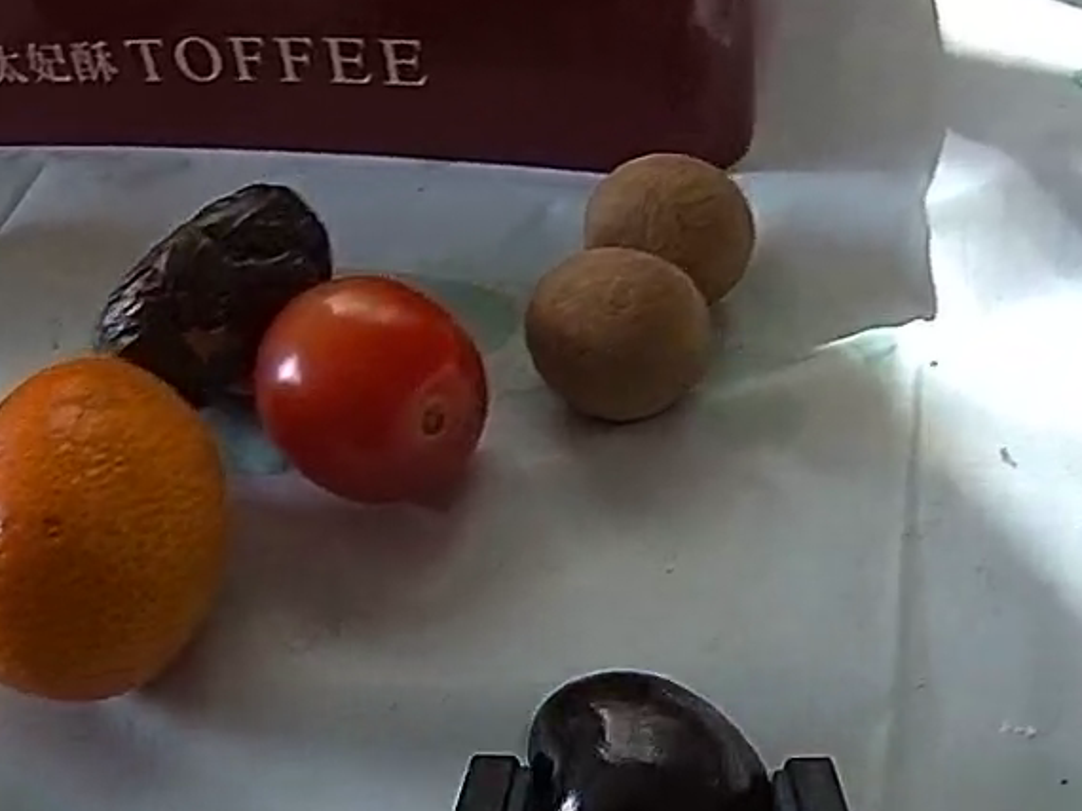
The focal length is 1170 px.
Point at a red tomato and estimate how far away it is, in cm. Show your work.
Position in the image: (365, 367)
Edge pixels: (264, 336), (478, 443)
Size in the image = sqrt((478 - 264)^2 + (443 - 336)^2) = 239 px
Actual size: about 3.1 cm
Depth = focal length * actual size / size in the image = 1170 * 3.1 / 239 = 15.2 cm
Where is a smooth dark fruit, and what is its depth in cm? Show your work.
Position in the image: (650, 796)
Edge pixels: (533, 806), (773, 798)
Size in the image = sqrt((773 - 533)^2 + (806 - 798)^2) = 240 px
Actual size: about 2.4 cm
Depth = focal length * actual size / size in the image = 1170 * 2.4 / 240 = 11.7 cm
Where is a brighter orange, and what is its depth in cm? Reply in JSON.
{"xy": [80, 521], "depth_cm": 11.6}
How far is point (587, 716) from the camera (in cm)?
11.4
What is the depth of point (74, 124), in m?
0.21
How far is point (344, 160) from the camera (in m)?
0.21
